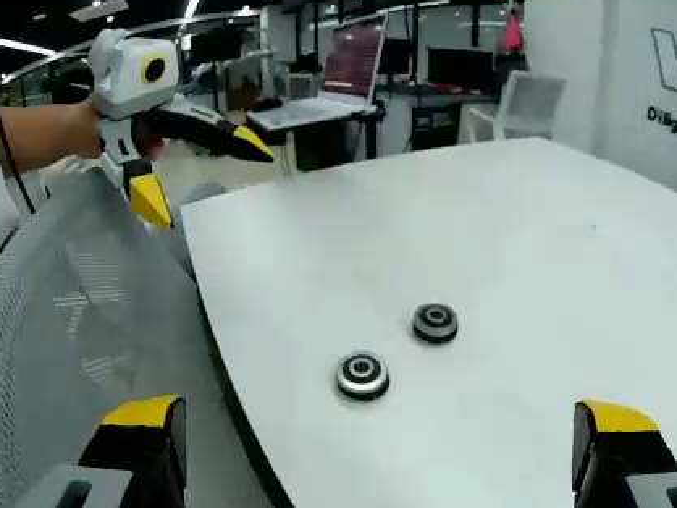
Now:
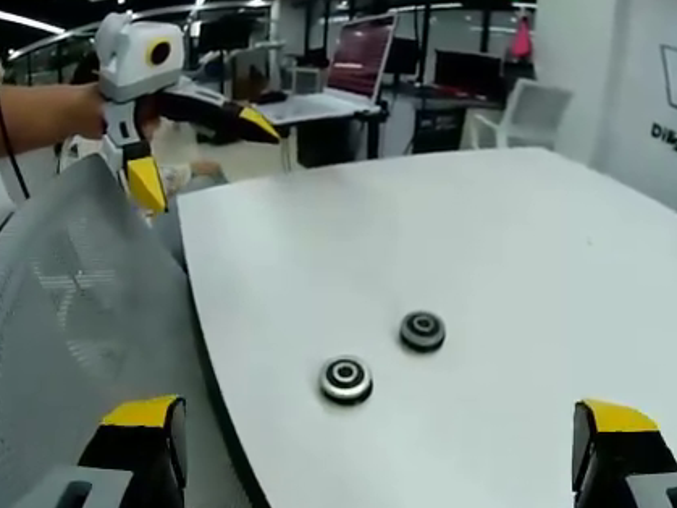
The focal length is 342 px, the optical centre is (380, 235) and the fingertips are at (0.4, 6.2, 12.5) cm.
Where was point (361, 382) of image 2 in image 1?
[377, 377]
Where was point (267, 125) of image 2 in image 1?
[261, 142]
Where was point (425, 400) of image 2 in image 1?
[442, 391]
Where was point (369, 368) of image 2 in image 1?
[385, 362]
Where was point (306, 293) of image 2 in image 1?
[316, 293]
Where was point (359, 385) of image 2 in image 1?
[376, 379]
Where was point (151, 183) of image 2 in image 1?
[154, 199]
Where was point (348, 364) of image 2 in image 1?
[364, 360]
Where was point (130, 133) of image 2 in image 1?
[129, 150]
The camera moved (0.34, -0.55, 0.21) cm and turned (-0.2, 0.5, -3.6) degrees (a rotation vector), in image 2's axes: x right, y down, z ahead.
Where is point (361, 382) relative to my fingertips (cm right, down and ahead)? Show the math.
Match in image 1: (377, 377)
Lens distortion: small
Corrected for the turn = (377, 377) rotated by (0.2, -0.5, 3.6) degrees = (365, 375)
Shift in y = 375 - 382 = -7 px, too small to triangulate
Depth ≈ 25.0 cm
Right of the camera ≈ -1.5 cm
Down from the camera ≈ 11.5 cm
From the fingertips = (right, down, depth) - fingertips = (-1.5, 11.5, 25.0) - (0.4, 6.2, 12.5) = (-1.9, 5.3, 12.5) cm
If I closed now, would that point be between the fingertips? no
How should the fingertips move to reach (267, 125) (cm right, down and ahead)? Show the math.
Match in image 1: (261, 142)
Lens distortion: small
Corrected for the turn = (261, 142) rotated by (0.2, -0.5, 3.6) degrees = (264, 133)
Shift in y = 133 - 125 = 8 px, too small to triangulate
Depth ≈ 30.0 cm
Right of the camera ≈ -10.7 cm
Down from the camera ≈ -10.4 cm
From the fingertips = (right, down, depth) - fingertips = (-10.7, -10.4, 30.0) - (0.4, 6.2, 12.5) = (-11.1, -16.6, 17.5) cm
If I closed now, would that point be between the fingertips? no
